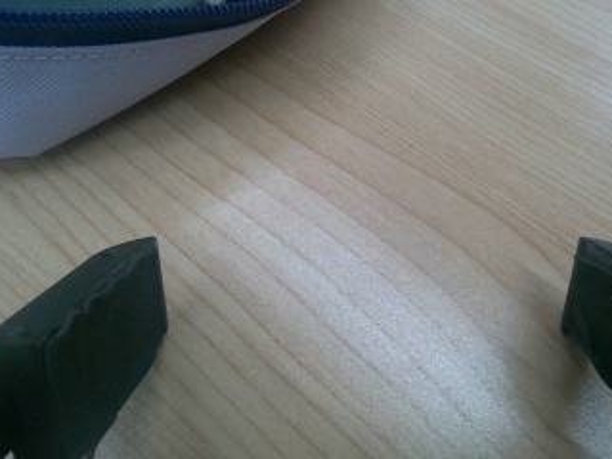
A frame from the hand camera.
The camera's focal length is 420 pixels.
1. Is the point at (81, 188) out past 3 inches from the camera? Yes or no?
Yes.
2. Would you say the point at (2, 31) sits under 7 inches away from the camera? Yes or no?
Yes.
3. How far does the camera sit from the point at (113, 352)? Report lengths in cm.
6.9 centimetres.
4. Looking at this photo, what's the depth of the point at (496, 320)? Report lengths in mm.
94 millimetres.
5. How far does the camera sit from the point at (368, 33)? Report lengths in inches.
5.5 inches.
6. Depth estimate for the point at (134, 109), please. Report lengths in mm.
129 millimetres.
